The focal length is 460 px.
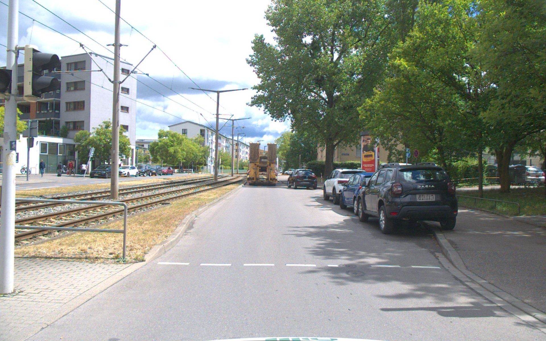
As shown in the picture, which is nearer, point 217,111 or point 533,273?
point 533,273

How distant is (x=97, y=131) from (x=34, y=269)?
172 feet

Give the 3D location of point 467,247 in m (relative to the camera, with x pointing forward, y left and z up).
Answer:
(8.74, -3.62, -1.45)

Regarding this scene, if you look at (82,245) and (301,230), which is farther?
(301,230)

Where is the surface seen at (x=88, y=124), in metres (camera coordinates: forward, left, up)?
(66.14, 27.29, 6.02)

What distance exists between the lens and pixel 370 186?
1350 centimetres

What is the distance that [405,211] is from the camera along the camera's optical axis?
1087 centimetres

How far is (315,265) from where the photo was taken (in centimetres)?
753

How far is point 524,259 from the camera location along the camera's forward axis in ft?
25.2

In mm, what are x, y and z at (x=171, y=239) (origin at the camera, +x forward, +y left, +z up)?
(9226, 2140, -1381)

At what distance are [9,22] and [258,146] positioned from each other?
32693 mm

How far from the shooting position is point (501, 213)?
50.1ft

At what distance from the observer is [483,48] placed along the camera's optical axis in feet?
36.3

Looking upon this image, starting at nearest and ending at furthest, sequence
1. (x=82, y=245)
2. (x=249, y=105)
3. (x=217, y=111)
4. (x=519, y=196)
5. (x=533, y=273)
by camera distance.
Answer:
(x=533, y=273) < (x=82, y=245) < (x=519, y=196) < (x=249, y=105) < (x=217, y=111)

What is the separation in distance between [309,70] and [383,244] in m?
34.7

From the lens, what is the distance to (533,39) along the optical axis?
30.9 feet

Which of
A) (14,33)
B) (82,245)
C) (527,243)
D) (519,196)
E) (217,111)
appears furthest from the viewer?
(217,111)

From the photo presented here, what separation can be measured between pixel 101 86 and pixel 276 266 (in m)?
66.8

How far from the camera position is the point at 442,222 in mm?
11643

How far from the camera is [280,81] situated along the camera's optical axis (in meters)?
42.9

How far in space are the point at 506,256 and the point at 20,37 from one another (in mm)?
8049

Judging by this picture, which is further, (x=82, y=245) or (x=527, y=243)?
(x=527, y=243)

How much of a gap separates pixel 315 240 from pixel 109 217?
753 cm
